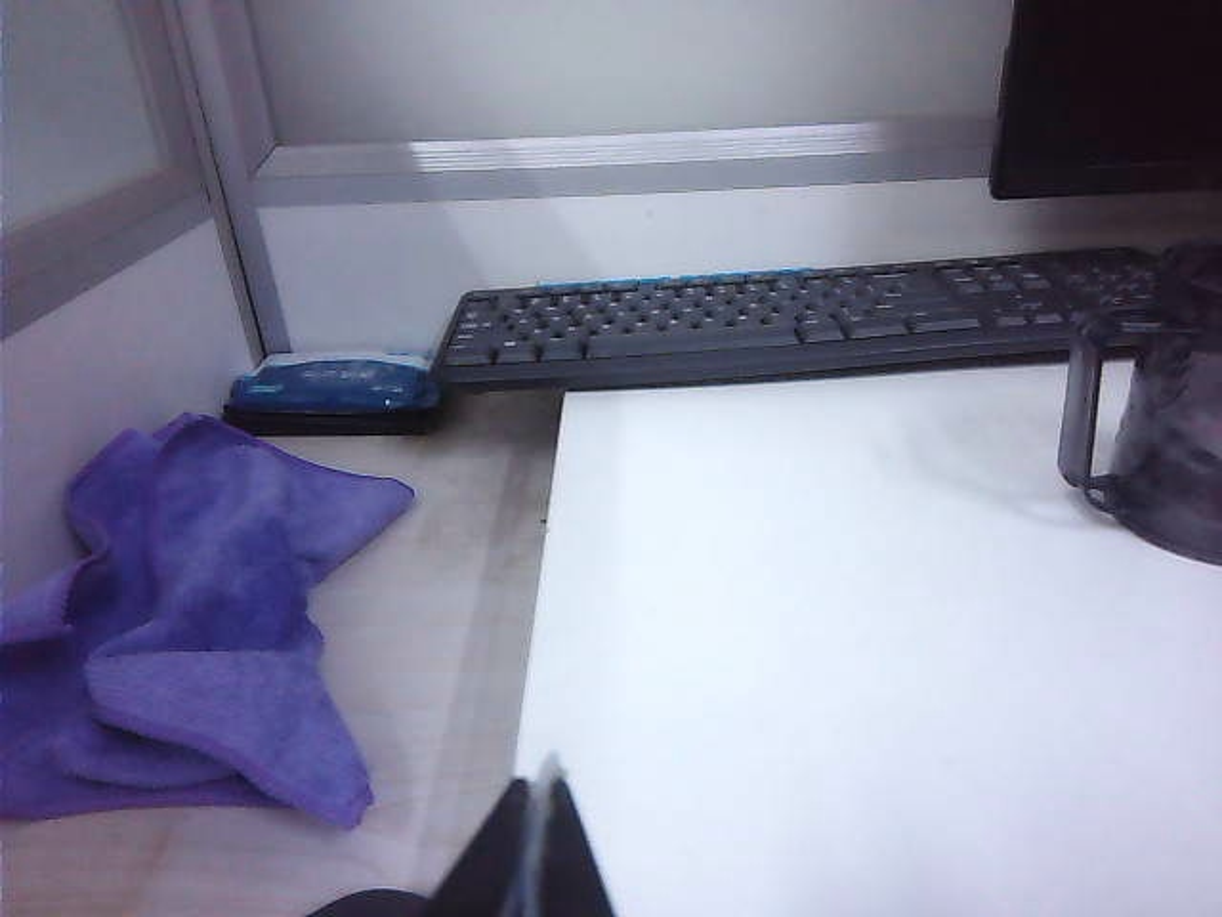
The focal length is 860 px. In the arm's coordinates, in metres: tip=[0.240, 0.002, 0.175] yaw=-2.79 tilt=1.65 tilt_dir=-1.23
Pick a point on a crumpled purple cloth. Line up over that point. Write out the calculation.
Crumpled purple cloth: pixel (182, 612)
Going straight down, the gripper lands: below the picture
Error right in the picture: about -0.169 m
Error up in the picture: about 0.214 m
Picture right, in the arm's axes = (cos(yaw), sin(yaw)) = (cos(-2.79), sin(-2.79)) = (-0.939, -0.344)
Picture up, in the arm's axes = (-sin(yaw), cos(yaw)) = (0.344, -0.939)
Move = error right * picture right + error up * picture up = -0.169 * (-0.939, -0.344) + 0.214 * (0.344, -0.939) = (0.232, -0.143) m
Target = tip + move = (0.240, 0.002) + (0.232, -0.143) = (0.472, -0.141) m
Length of the move = sqrt(0.232^2 + (-0.143)^2) = 0.273 m
Lined up before the move (within 0.02 m)? 0.273 >= 0.02, so no
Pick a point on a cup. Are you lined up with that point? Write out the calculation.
Cup: pixel (1159, 426)
Going straight down, the gripper lands: below the picture
Error right in the picture: about 0.196 m
Error up in the picture: about 0.217 m
Picture right, in the arm's axes = (cos(yaw), sin(yaw)) = (cos(-2.79), sin(-2.79)) = (-0.939, -0.344)
Picture up, in the arm's axes = (-sin(yaw), cos(yaw)) = (0.344, -0.939)
Move = error right * picture right + error up * picture up = 0.196 * (-0.939, -0.344) + 0.217 * (0.344, -0.939) = (-0.109, -0.271) m
Target = tip + move = (0.240, 0.002) + (-0.109, -0.271) = (0.131, -0.269) m
Length of the move = sqrt((-0.109)^2 + (-0.271)^2) = 0.292 m
Lined up (within 0.02 m)? 0.292 >= 0.02, so no
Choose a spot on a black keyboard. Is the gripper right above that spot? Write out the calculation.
Black keyboard: pixel (802, 316)
Going straight down, the gripper lands: below the picture
Error right in the picture: about 0.103 m
Error up in the picture: about 0.401 m
Picture right, in the arm's axes = (cos(yaw), sin(yaw)) = (cos(-2.79), sin(-2.79)) = (-0.939, -0.344)
Picture up, in the arm's axes = (-sin(yaw), cos(yaw)) = (0.344, -0.939)
Move = error right * picture right + error up * picture up = 0.103 * (-0.939, -0.344) + 0.401 * (0.344, -0.939) = (0.041, -0.412) m
Target = tip + move = (0.240, 0.002) + (0.041, -0.412) = (0.281, -0.410) m
Length of the move = sqrt(0.041^2 + (-0.412)^2) = 0.414 m
Lined up (within 0.02 m)? 0.414 >= 0.02, so no
